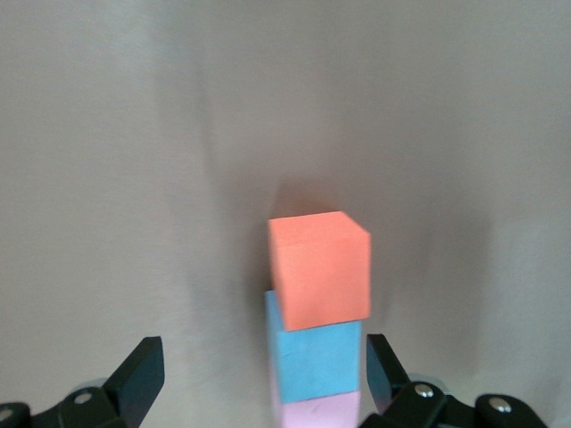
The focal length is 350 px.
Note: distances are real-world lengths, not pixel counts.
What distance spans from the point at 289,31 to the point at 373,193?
0.435 feet

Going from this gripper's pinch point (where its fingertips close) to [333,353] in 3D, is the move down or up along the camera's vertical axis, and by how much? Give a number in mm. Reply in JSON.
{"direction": "down", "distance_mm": 31}

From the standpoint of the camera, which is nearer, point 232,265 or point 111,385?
point 111,385

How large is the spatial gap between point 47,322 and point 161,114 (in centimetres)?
17.9

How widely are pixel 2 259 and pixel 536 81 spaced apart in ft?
1.39

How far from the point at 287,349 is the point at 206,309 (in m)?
0.09

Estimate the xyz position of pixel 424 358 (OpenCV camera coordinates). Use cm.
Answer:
(13.2, 13.8, 33.1)

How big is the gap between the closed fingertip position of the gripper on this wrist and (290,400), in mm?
97

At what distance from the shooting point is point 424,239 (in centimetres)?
29.4

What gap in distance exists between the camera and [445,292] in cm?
31.4

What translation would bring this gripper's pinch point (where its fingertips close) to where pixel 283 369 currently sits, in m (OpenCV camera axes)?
(0.008, 0.041, 0.061)

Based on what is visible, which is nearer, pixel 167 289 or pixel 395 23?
pixel 395 23

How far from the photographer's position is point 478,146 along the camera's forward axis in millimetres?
279

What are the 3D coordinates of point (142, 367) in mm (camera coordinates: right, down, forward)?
(-54, 57, 127)

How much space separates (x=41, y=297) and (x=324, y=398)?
0.22 m

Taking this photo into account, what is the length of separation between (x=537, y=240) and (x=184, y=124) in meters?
0.32

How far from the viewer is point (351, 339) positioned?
0.738ft

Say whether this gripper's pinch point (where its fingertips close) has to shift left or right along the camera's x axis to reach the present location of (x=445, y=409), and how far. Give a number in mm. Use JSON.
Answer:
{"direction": "right", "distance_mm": 56}

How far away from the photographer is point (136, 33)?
0.711 ft

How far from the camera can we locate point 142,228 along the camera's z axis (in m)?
0.25

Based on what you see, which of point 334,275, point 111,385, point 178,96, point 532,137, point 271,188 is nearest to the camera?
point 111,385

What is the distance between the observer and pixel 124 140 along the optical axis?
0.23m

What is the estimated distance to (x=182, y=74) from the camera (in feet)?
0.75

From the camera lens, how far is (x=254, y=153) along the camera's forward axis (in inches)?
9.87

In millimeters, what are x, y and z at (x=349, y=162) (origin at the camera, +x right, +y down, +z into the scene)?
(47, -40, 264)

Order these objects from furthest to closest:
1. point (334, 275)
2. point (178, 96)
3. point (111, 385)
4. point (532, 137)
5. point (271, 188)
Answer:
point (532, 137) > point (271, 188) > point (178, 96) > point (334, 275) > point (111, 385)

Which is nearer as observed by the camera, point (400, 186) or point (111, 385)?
point (111, 385)
